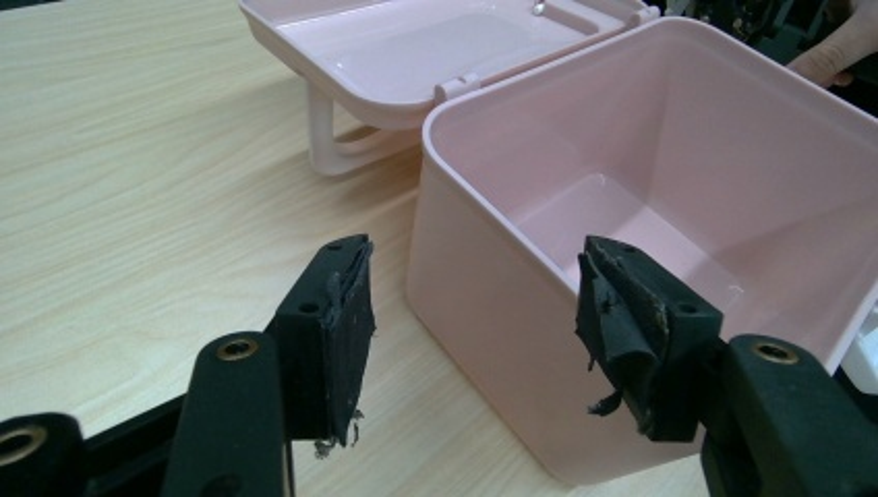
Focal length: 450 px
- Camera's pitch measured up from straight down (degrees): 36
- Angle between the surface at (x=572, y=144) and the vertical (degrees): 2
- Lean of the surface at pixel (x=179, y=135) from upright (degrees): 90
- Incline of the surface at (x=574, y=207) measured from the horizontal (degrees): 2
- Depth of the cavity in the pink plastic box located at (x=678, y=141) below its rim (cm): 12.2
